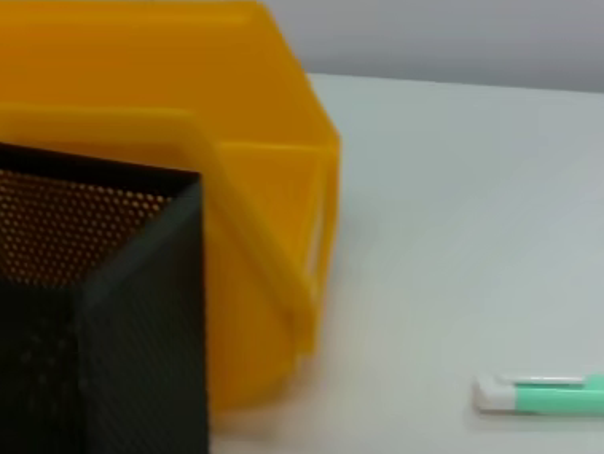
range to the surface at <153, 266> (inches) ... 9.6
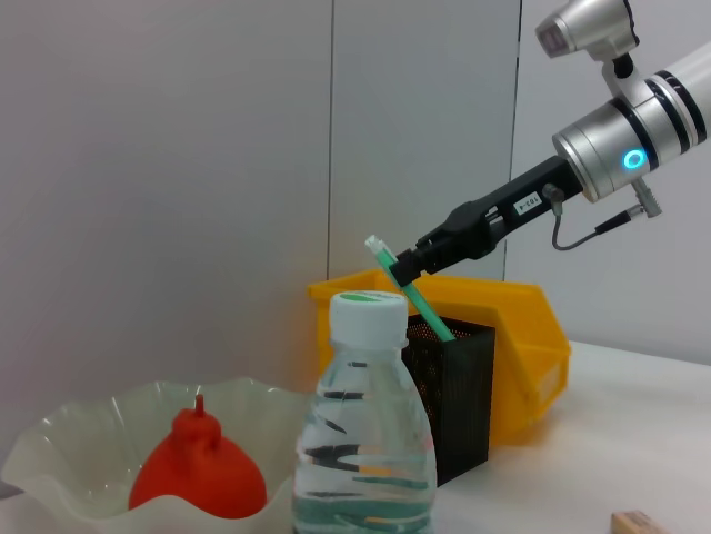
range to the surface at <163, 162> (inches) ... 20.9
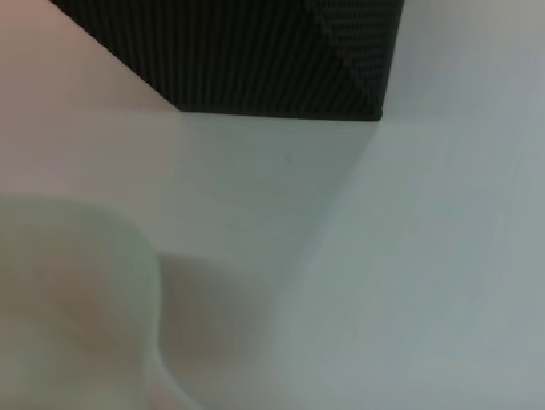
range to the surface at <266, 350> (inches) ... 9.3
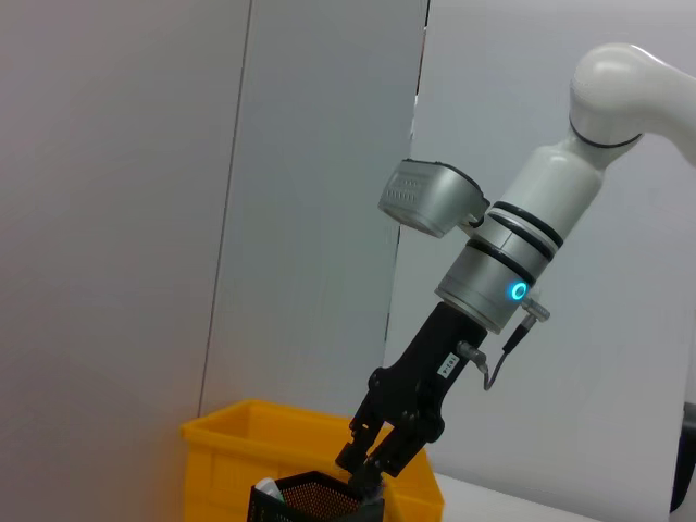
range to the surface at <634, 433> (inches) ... 33.5
